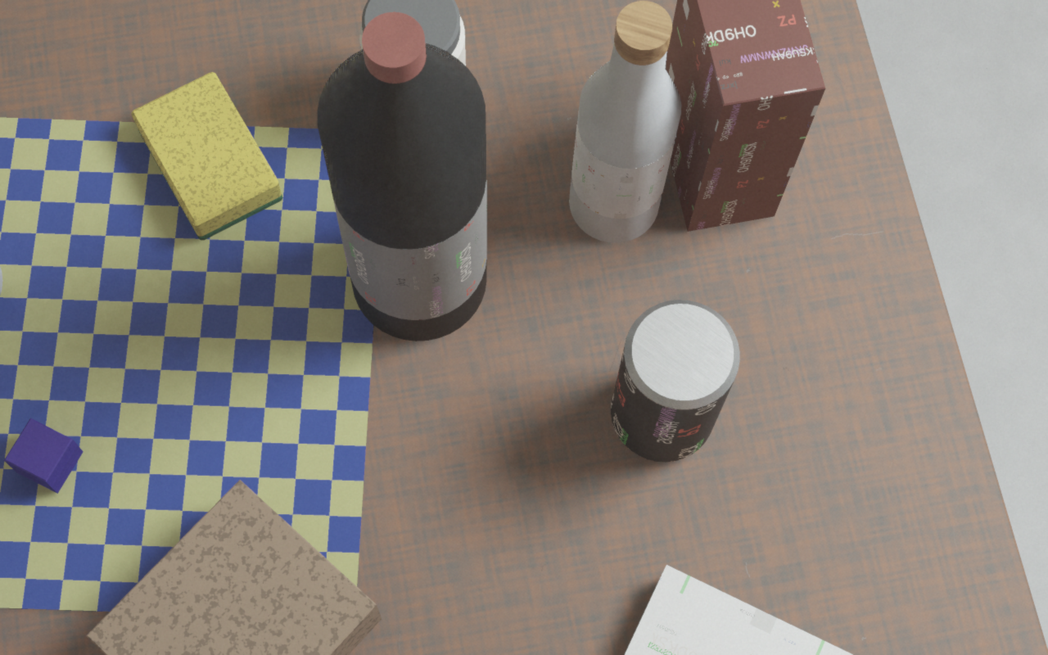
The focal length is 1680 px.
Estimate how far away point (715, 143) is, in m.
0.984
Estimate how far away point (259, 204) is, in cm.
109.5
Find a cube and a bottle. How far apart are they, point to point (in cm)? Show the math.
Cube: at (43, 455), depth ≈ 101.7 cm
Bottle: at (625, 130), depth ≈ 96.3 cm
Gap across the image ≈ 39.8 cm
Depth gap = 101.7 - 96.3 = 5.4 cm
Distance = sqrt(gap across the image^2 + depth gap^2) = sqrt(39.8^2 + 5.4^2) = 40.2 cm
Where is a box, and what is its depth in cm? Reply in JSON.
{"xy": [739, 105], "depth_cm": 94.1}
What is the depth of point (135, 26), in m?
1.152
